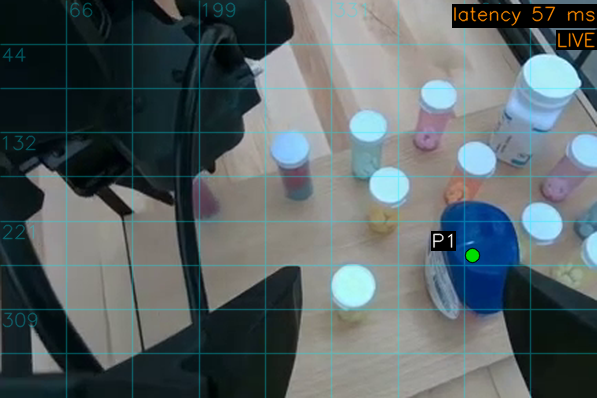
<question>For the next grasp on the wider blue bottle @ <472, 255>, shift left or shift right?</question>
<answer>Right.</answer>
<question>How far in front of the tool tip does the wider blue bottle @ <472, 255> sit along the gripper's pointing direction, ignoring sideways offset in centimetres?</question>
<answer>About 13 centimetres.</answer>
